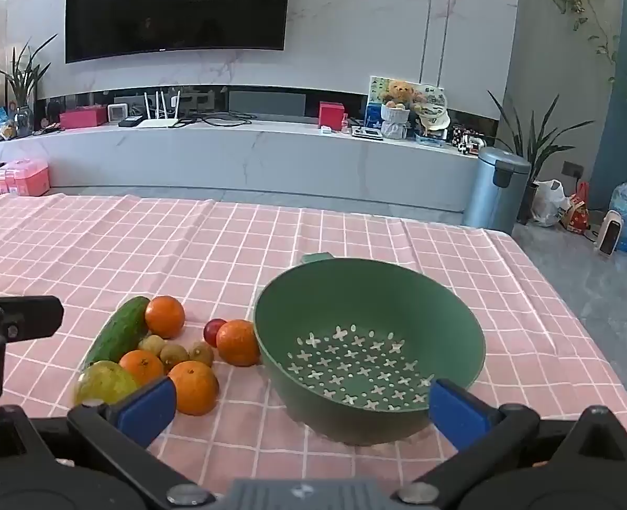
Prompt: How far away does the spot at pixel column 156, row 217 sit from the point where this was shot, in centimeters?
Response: approximately 63.9 cm

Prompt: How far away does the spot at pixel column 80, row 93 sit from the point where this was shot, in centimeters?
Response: approximately 186.0 cm

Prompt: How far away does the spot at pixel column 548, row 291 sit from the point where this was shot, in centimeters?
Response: approximately 54.7 cm

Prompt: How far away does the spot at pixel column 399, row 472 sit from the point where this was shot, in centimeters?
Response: approximately 27.4 cm

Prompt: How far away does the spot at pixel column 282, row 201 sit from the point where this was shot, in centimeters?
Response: approximately 182.3 cm

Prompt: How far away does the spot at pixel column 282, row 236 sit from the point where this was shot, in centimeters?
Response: approximately 60.9 cm

